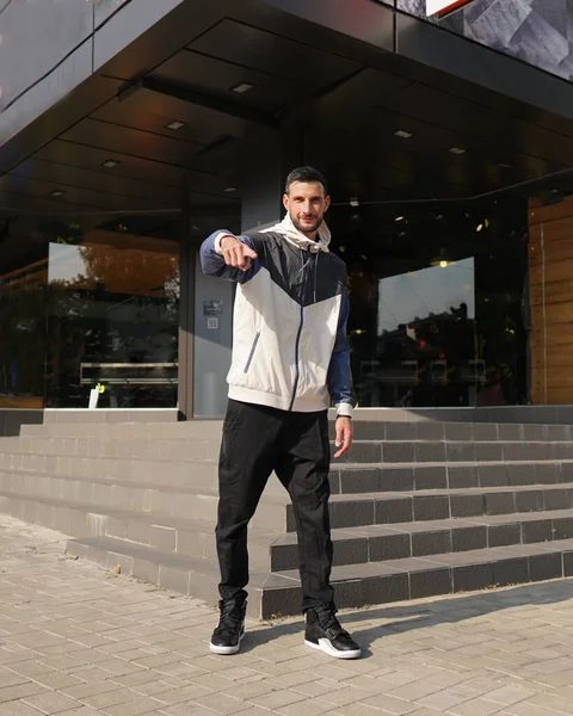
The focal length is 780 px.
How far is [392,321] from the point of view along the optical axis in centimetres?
1248

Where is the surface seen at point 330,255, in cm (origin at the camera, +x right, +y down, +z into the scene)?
(21, -50, 385)

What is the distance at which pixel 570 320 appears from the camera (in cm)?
1280

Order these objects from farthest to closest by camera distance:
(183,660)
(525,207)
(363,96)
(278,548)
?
1. (525,207)
2. (363,96)
3. (278,548)
4. (183,660)

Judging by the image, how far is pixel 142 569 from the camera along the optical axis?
5.11m

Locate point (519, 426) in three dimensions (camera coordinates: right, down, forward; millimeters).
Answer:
(2690, 791, 9000)

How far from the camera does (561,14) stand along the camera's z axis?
9531mm

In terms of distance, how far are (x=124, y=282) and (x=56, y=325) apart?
149cm

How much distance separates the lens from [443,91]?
8328 millimetres

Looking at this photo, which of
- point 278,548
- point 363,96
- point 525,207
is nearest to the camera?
point 278,548

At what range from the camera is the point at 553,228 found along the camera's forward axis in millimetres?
13016

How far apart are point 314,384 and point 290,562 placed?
159 cm

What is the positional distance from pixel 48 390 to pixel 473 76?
884 centimetres

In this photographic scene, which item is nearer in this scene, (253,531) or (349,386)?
(349,386)

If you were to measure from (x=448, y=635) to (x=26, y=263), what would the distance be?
39.8 feet

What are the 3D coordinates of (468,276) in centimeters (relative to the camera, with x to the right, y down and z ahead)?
(296, -133, 1268)

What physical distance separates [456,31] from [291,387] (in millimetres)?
5945

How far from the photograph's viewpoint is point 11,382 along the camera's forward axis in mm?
14344

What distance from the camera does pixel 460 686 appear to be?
3213 millimetres

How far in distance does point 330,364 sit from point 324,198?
81 cm

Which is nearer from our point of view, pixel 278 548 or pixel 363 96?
pixel 278 548

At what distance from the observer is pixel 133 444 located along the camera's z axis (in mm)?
8102

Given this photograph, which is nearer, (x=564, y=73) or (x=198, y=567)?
(x=198, y=567)
